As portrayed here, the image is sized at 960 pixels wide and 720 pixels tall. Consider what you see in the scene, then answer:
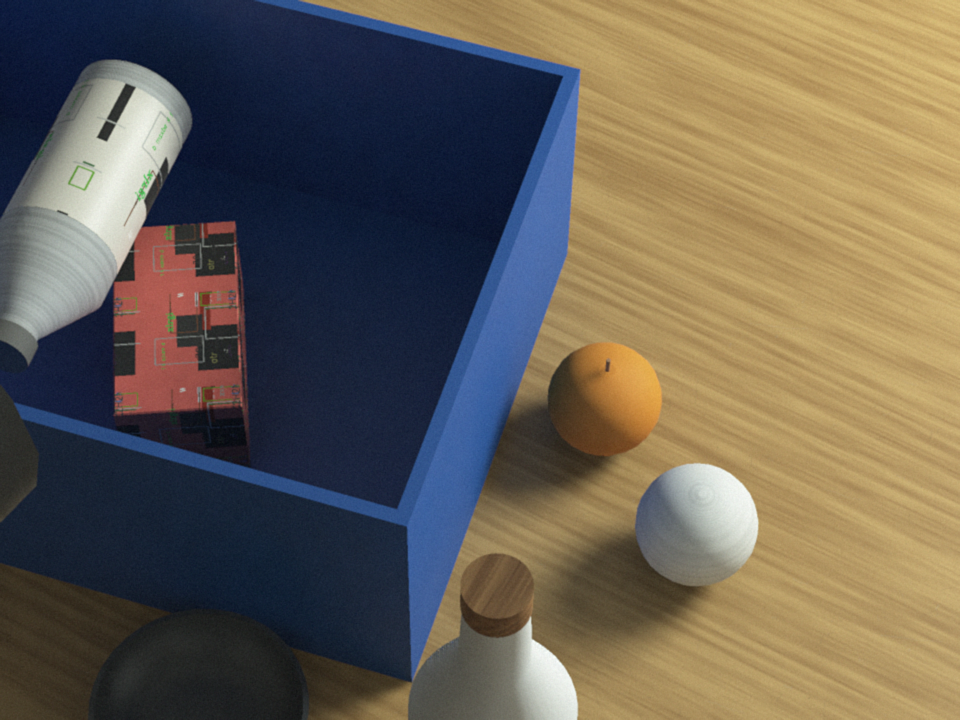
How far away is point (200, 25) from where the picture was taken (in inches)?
52.34

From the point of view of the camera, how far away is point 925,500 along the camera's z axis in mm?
1320

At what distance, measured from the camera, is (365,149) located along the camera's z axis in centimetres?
137.7

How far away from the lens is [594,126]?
1.468m

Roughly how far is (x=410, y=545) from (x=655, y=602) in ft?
0.660

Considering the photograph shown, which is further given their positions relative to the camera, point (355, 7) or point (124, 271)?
point (355, 7)

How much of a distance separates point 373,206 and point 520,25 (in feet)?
0.588

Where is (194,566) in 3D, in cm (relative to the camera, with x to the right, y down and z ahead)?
(-14.9, 10.8, 121.9)

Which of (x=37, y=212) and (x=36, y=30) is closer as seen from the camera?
(x=37, y=212)

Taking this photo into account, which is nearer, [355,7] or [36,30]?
[36,30]

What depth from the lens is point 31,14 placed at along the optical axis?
4.494 ft

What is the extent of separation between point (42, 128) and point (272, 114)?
0.171 m

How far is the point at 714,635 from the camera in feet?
4.171

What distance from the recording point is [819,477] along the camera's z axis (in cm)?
132.7

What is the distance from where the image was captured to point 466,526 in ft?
4.264

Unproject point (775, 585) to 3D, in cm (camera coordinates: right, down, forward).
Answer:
(16.3, 12.5, 128.9)

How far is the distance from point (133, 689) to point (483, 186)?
359mm
